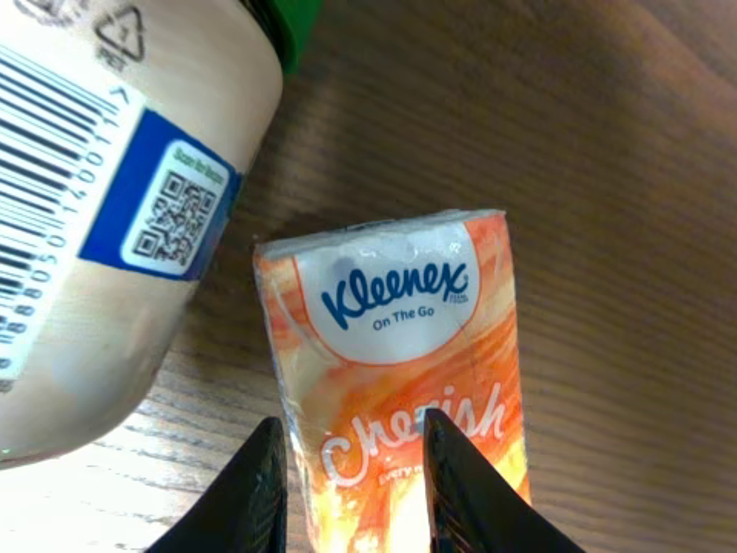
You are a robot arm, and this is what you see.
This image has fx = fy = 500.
If the gripper were to line up with the white barcode at (x=31, y=135), would it shift left or right?
left
Say whether the packet at (x=386, y=294) is less than 2 centimetres from the pincer tips.
no
What's the fingertip-to-target distance if the target is the jar at (x=65, y=115) (centimetres)? Number only.
7.4
Vertically, in the gripper's view, how far is the white barcode at (x=31, y=135) from the jaws' center line (centimetres)? Number only. Positive means down.
-6.4
